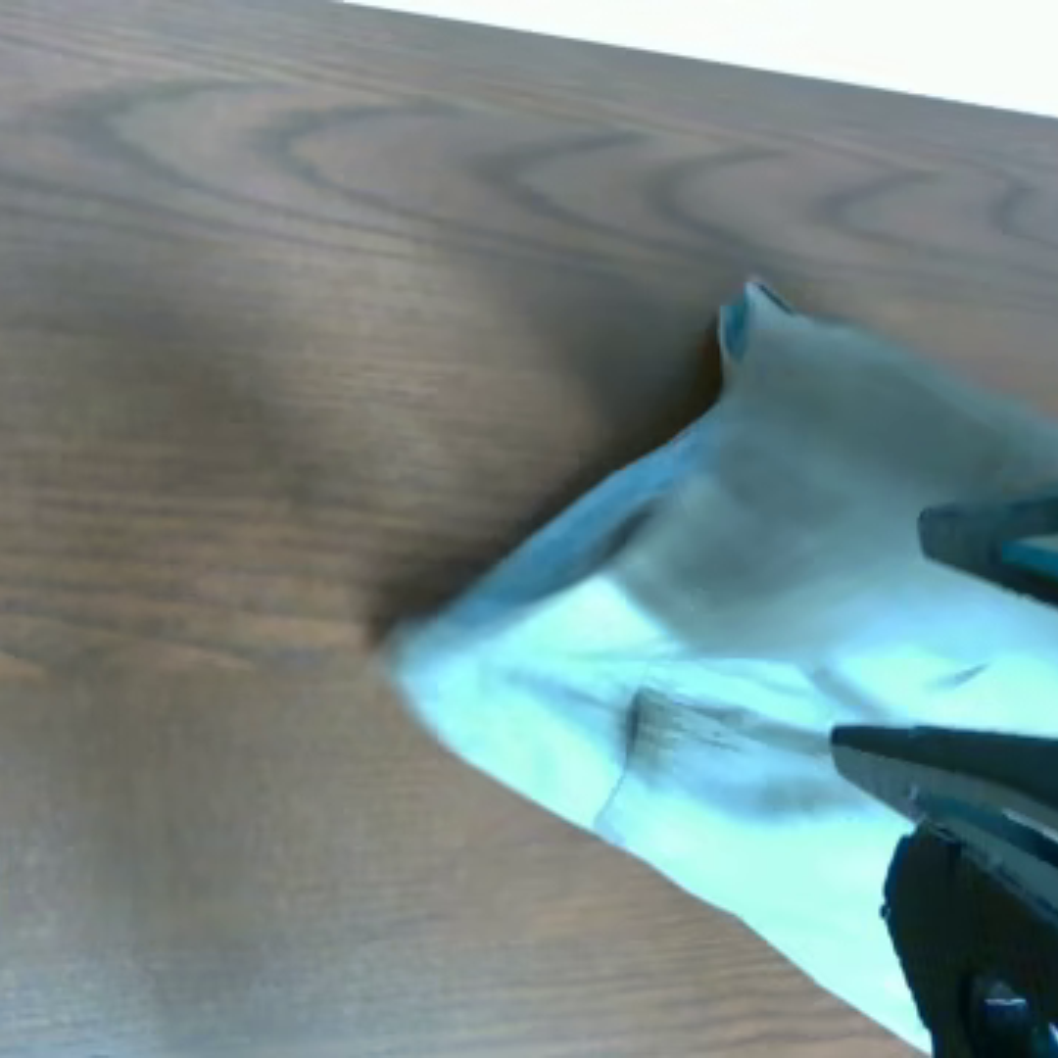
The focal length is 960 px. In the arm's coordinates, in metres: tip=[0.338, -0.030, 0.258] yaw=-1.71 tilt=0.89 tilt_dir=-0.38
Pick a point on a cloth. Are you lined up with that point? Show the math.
Cloth: at (709, 630)
Going straight down, the gripper lands at: (223, 912)
Error right in the picture ≈ 0.171 m
Error up in the picture ≈ 0.102 m
Picture right, in the arm's axes = (cos(yaw), sin(yaw)) = (cos(-1.71), sin(-1.71)) = (-0.139, -0.990)
Picture up, in the arm's axes = (-sin(yaw), cos(yaw)) = (0.990, -0.139)
Move = error right × picture right + error up × picture up = 0.171 × (-0.139, -0.990) + 0.102 × (0.990, -0.139) = (0.077, -0.183) m
Target = tip + move = (0.338, -0.030) + (0.077, -0.183) = (0.415, -0.213) m
Length of the move = √(0.077² + (-0.183)²) = 0.199 m
Lined up (within 0.02 m)? 0.199 ≥ 0.02, so no
